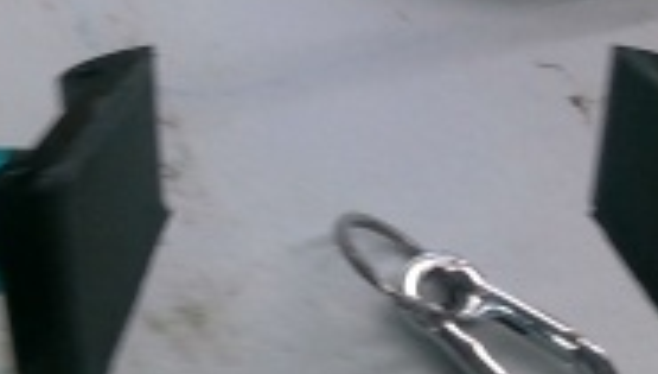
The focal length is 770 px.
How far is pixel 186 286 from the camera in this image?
16.3cm

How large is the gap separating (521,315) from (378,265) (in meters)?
0.032

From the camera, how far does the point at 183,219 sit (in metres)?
0.173

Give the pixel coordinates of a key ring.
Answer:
[492,354]

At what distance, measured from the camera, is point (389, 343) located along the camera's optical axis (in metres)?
0.162

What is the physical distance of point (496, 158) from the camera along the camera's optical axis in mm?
201

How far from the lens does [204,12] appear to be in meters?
0.221

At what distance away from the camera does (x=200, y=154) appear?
18.6 cm

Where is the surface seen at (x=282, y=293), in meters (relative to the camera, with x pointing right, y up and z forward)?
(-0.010, -0.022, 0.165)

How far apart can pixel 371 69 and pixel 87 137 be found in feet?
0.468

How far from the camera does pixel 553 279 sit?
17.8 centimetres

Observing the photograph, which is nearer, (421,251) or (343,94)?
(421,251)

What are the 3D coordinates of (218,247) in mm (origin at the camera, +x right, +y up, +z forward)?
(-24, -13, 170)

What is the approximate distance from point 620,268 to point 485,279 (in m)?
0.035

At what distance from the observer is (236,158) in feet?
0.615

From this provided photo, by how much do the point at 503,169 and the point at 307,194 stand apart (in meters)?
0.052

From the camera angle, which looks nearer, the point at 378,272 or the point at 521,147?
the point at 378,272
